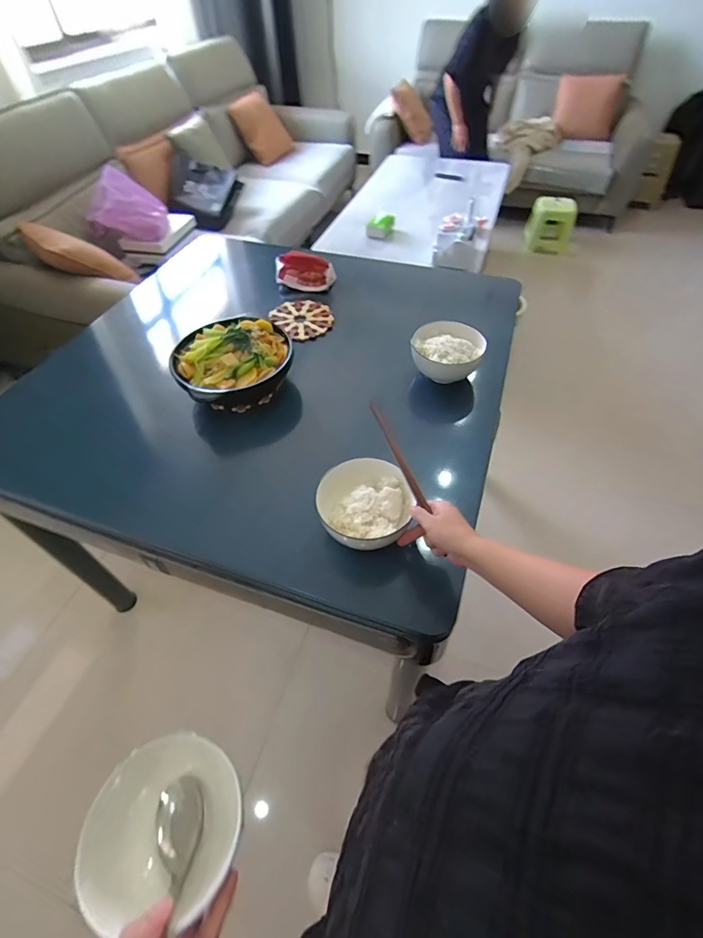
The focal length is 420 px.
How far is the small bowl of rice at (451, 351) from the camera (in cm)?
85.6
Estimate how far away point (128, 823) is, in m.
0.28
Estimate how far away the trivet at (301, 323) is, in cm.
103.2
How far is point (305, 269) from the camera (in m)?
1.09
